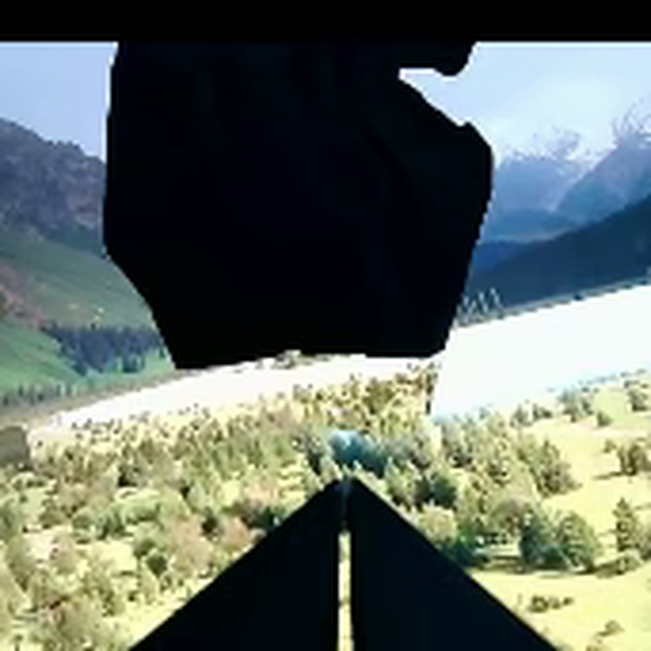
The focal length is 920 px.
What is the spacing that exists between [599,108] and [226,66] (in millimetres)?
304

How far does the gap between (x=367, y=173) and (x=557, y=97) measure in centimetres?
23.2

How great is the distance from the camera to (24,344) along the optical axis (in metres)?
0.611

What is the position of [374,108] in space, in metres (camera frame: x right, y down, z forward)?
(0.030, -0.130, 0.558)

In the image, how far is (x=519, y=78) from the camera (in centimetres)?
69.5

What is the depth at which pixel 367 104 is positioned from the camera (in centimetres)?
55.7

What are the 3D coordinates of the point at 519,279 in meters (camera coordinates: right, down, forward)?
(0.131, -0.031, 0.621)

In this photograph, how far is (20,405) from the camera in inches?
23.28

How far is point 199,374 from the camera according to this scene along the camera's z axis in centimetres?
59.0

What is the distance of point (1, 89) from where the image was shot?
2.276 ft

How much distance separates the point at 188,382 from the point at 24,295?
136 millimetres

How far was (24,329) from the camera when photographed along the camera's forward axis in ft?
2.020

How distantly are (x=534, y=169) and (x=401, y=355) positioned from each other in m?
0.200

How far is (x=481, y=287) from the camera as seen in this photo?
618 mm

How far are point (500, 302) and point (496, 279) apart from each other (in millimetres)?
18

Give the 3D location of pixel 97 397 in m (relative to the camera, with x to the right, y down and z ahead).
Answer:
(-0.148, 0.047, 0.591)

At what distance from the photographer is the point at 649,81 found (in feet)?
2.274

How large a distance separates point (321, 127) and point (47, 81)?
279 mm
